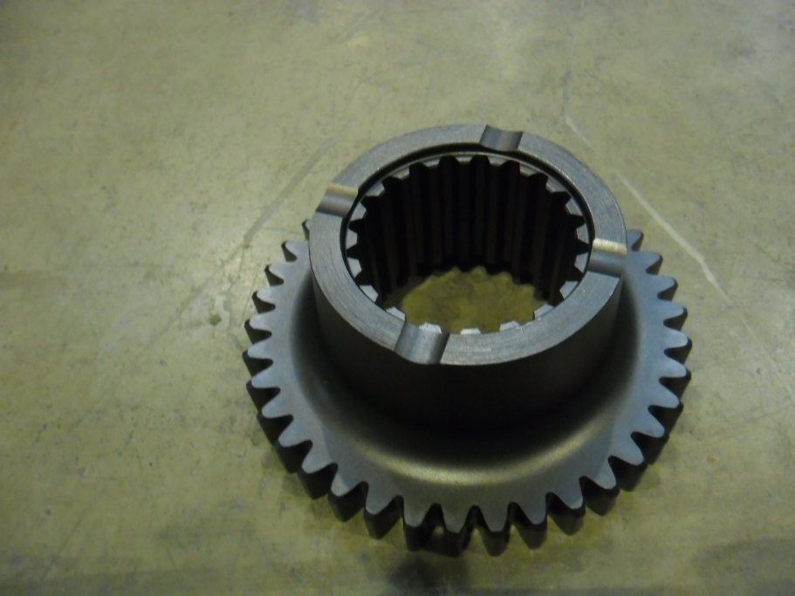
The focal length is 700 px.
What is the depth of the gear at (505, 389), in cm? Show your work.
Edges: (243, 355), (689, 353)
Physical span ≈ 14.5 cm
Apparent span = √((689 - 243)² + (355 - 353)²) = 446 px
Depth = focal length · physical span / apparent span = 700 · 14.5 / 446 = 22.8 cm
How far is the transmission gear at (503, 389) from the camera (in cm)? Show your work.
Edges: (249, 337), (690, 340)
Physical span ≈ 14.3 cm
Apparent span = √((690 - 249)² + (340 - 337)²) = 441 px
Depth = focal length · physical span / apparent span = 700 · 14.3 / 441 = 22.7 cm
